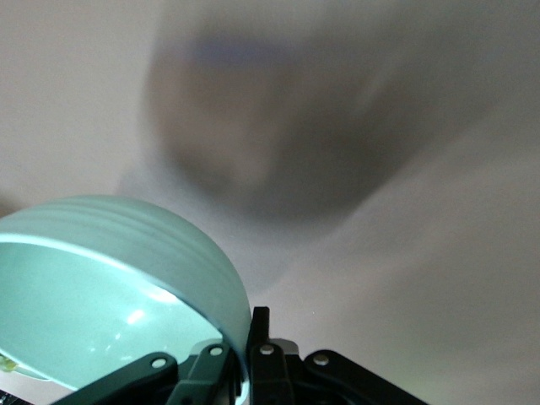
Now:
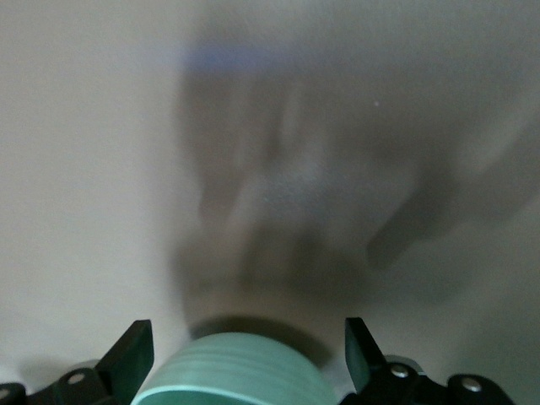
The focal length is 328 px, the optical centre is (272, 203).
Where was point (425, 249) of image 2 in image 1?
[443, 116]
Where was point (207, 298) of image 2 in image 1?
[186, 134]
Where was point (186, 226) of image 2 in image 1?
[187, 27]
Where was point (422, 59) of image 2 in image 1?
out of view
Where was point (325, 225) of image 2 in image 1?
[349, 61]
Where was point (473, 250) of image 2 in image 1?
[491, 128]
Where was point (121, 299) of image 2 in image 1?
[82, 117]
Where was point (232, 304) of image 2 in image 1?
[211, 147]
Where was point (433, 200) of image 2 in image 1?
[479, 53]
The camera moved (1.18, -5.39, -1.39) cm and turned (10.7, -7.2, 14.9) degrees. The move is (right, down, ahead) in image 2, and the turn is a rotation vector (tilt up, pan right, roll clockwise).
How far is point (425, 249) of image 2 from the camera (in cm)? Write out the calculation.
In image 1: (443, 116)
Lens distortion: small
Without the rotation = (443, 116) rotated by (-10.7, 7.2, -14.9) degrees = (468, 128)
Shift in y = 128 − 249 = -121 px
Pixels from centre = 128 − 203 = -75 px
Depth = (focal length × move down − pixels from centre × move ahead) ÷ shift = (328 × (-5.39) − (-75) × (-1.39)) ÷ (-121) = (-1767.92 − 104.25) ÷ (-121) = -1872.17 ÷ (-121) = 15.5 cm
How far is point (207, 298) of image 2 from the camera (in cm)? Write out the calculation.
In image 1: (186, 134)
Lens distortion: small
Without the rotation = (186, 134) rotated by (-10.7, 7.2, -14.9) degrees = (223, 215)
Shift in y = 215 − 298 = -83 px
Pixels from centre = 215 − 203 = 12 px
Depth = (focal length × move down − pixels from centre × move ahead) ÷ shift = (328 × (-5.39) − 12 × (-1.39)) ÷ (-83) = (-1767.92 − (-16.68)) ÷ (-83) = -1751.24 ÷ (-83) = 21.1 cm
